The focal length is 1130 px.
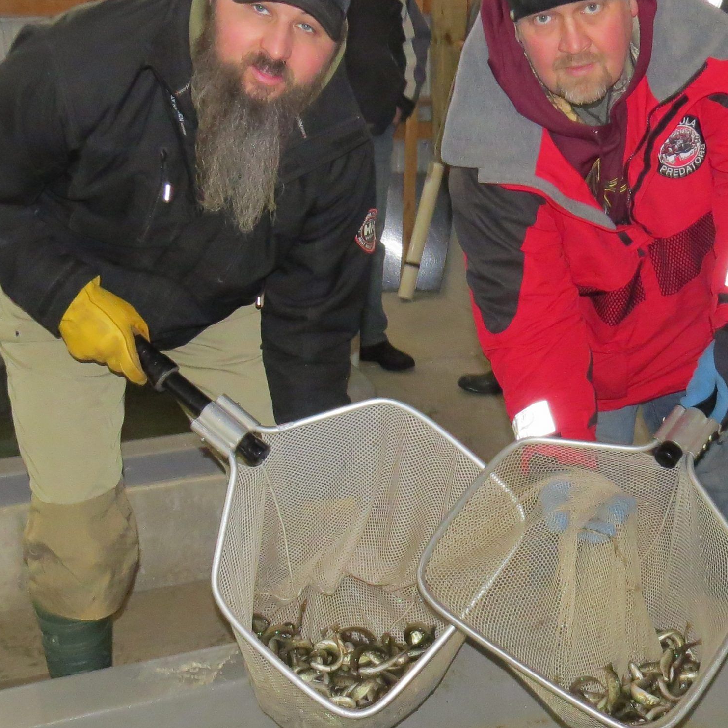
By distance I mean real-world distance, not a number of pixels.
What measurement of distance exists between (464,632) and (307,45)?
962 millimetres

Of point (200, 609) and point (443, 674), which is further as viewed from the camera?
point (200, 609)

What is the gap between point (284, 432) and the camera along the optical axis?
5.61 ft

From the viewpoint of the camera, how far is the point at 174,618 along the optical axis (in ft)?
8.97

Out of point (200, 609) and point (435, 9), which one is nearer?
point (200, 609)

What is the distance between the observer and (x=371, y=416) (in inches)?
70.2

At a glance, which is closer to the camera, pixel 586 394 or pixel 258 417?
pixel 586 394

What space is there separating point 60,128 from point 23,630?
4.47 feet

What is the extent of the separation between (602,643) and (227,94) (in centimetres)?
105

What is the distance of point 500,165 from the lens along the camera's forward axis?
1.72m

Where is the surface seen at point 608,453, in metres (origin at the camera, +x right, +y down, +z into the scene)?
(0.35, 0.13, 1.61)

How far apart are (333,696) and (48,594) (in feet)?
2.17

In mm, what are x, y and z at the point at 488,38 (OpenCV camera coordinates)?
(190, -497, 1716)

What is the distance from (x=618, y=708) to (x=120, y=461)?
980mm

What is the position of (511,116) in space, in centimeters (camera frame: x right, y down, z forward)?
(23, -38, 172)

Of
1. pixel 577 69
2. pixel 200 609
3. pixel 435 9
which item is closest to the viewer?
pixel 577 69

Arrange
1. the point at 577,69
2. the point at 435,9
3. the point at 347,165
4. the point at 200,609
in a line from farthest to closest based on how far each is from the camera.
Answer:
the point at 435,9 > the point at 200,609 > the point at 347,165 > the point at 577,69

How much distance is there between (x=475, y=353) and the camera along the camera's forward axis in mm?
4510

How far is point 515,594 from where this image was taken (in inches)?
67.1

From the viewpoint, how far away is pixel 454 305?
17.6ft

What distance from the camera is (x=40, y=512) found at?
80.4 inches

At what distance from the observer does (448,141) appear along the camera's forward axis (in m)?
1.75

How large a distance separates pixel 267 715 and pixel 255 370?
0.72 m
